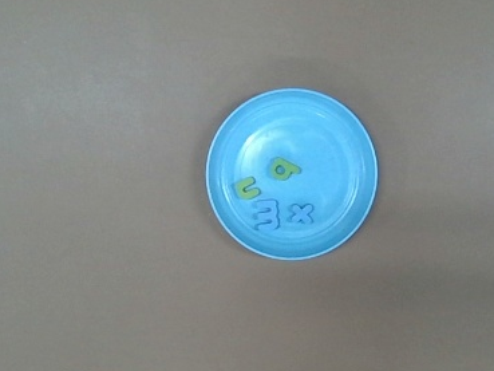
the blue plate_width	20 cm
